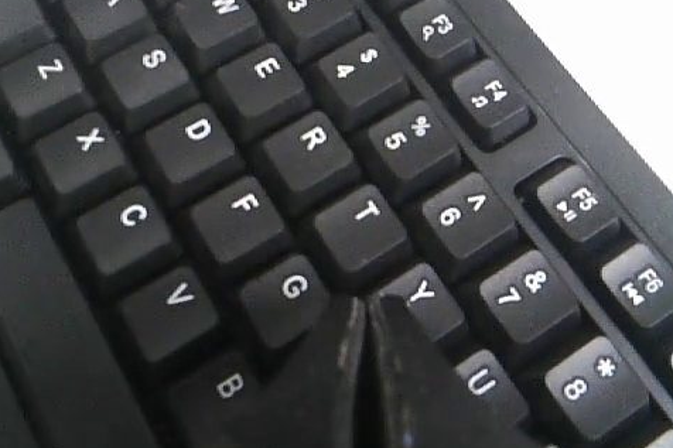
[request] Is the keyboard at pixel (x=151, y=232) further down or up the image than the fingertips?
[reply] Up.
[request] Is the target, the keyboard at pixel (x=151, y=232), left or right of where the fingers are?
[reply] Left.
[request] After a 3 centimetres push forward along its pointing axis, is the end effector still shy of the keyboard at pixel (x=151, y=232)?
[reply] No.
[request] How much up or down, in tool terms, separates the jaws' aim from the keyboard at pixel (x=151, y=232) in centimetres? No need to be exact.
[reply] 2 centimetres up.
